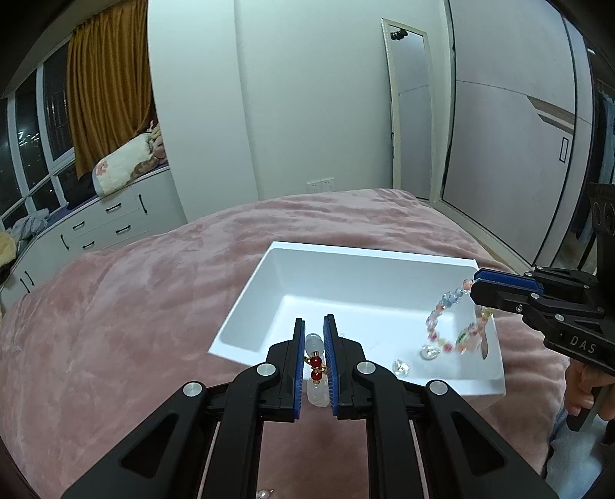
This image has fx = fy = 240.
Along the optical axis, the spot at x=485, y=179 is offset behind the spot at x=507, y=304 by 41.0 inches.
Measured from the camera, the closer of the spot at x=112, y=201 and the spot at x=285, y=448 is the spot at x=285, y=448.
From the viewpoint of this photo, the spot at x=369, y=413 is 2.5 inches away.
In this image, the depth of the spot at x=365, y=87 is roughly 38.8 inches.
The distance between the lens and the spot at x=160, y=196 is 46.2 inches.
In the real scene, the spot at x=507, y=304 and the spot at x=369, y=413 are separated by 4.8 inches, point to point.
